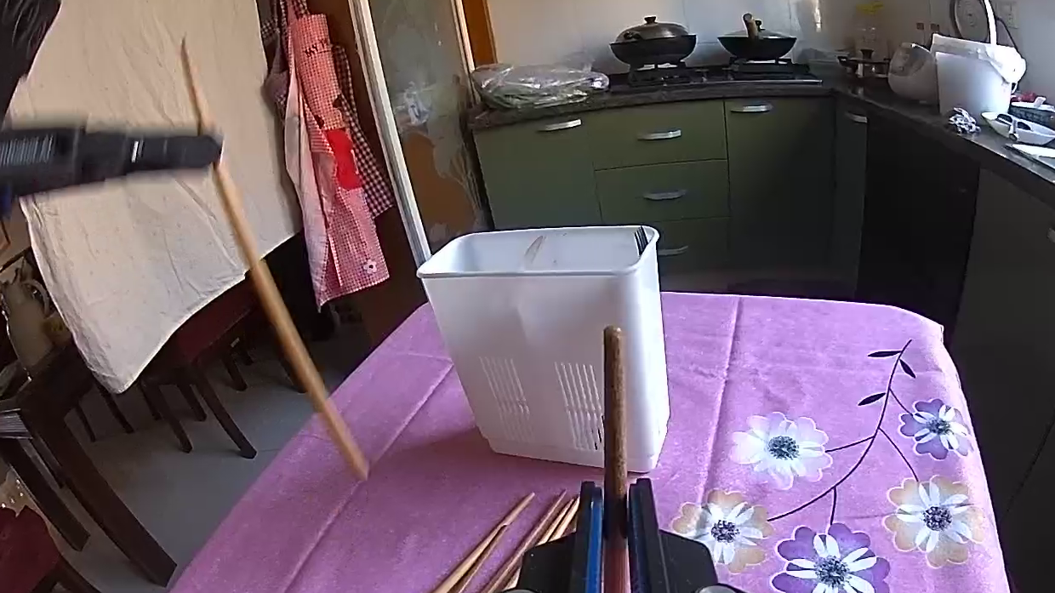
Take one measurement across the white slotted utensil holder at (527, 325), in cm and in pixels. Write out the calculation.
Physical span ≈ 16.4 cm
Edges: (537, 228), (551, 461)
Apparent span = sqrt((551 - 537)^2 + (461 - 228)^2) = 233 px
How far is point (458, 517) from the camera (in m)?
0.351
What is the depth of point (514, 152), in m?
1.708
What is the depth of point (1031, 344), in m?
0.716
